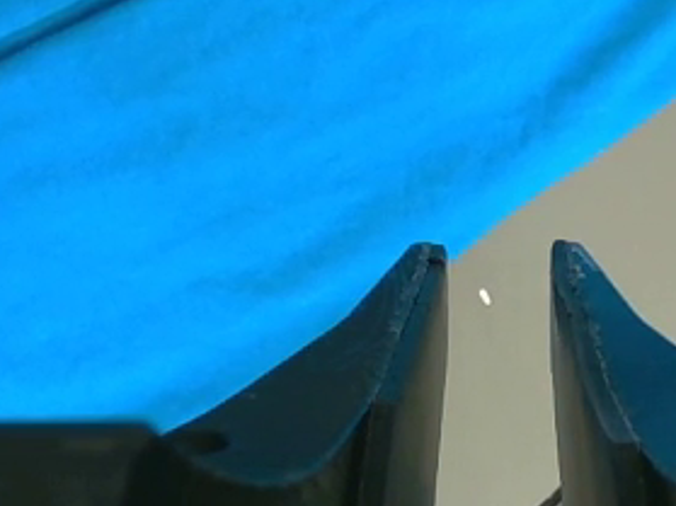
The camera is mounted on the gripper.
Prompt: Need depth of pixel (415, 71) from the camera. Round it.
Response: Pixel (415, 71) lies at roughly 26 centimeters from the camera.

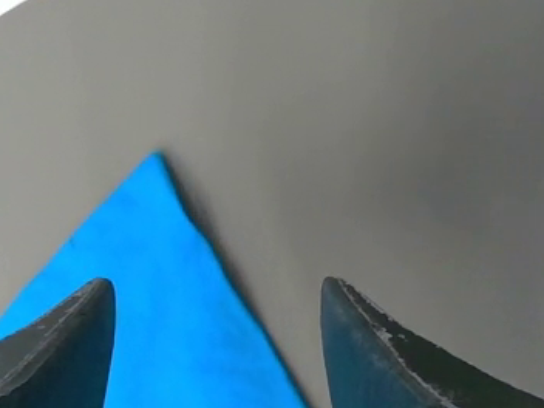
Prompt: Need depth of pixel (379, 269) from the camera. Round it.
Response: Pixel (379, 269) lies at roughly 18 centimeters from the camera.

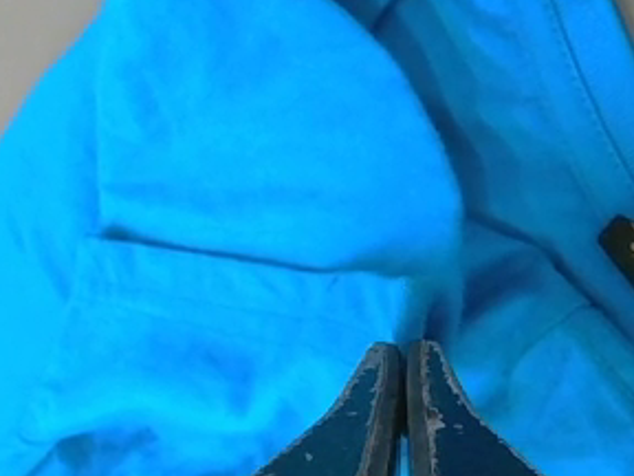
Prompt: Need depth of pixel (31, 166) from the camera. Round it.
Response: Pixel (31, 166) lies at roughly 29 centimeters from the camera.

